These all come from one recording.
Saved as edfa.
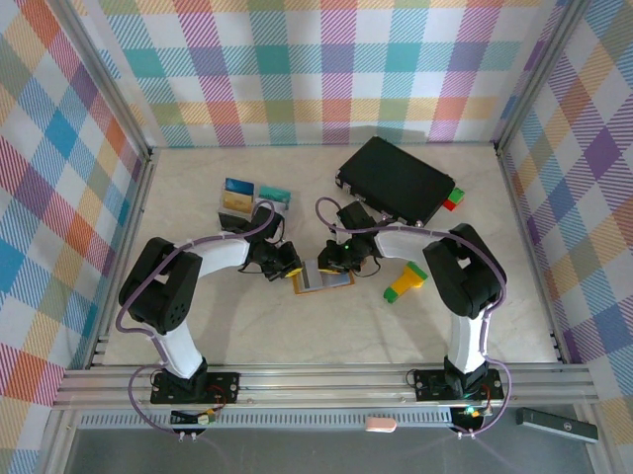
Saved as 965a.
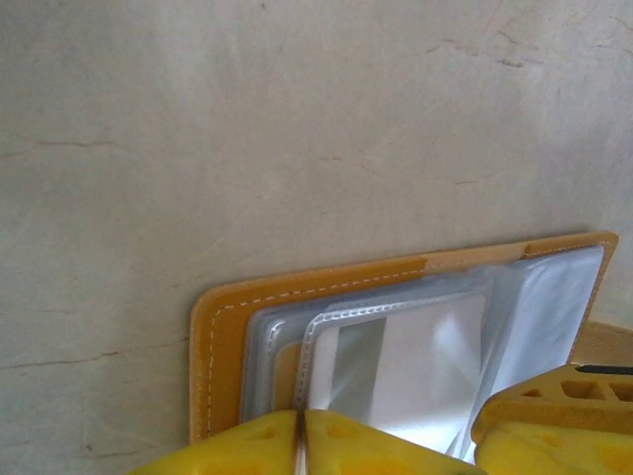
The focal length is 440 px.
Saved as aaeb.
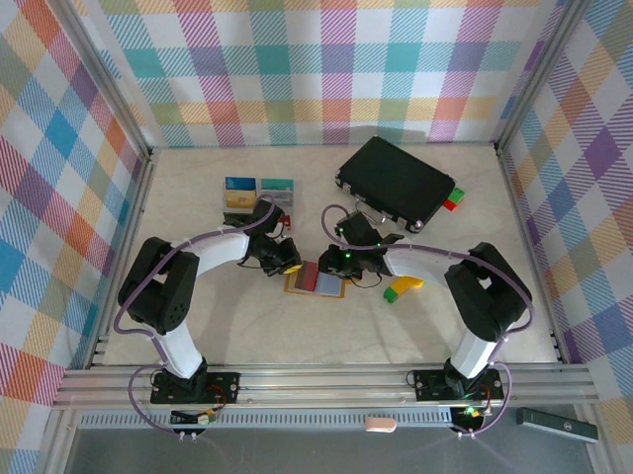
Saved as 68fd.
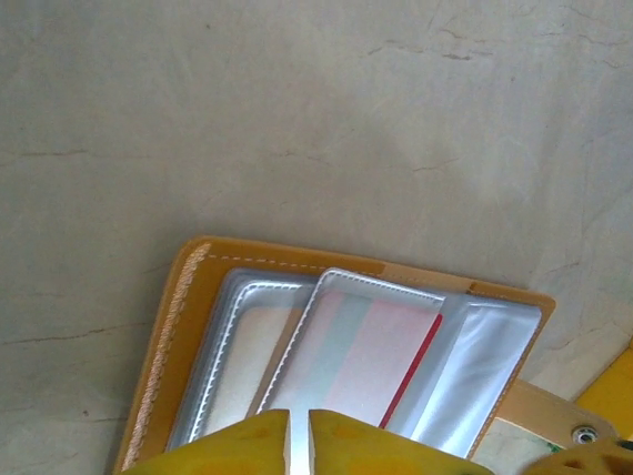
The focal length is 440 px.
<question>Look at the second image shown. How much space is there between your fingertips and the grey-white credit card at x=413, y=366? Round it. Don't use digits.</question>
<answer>Three centimetres.</answer>
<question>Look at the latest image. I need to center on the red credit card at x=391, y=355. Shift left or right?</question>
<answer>Right.</answer>
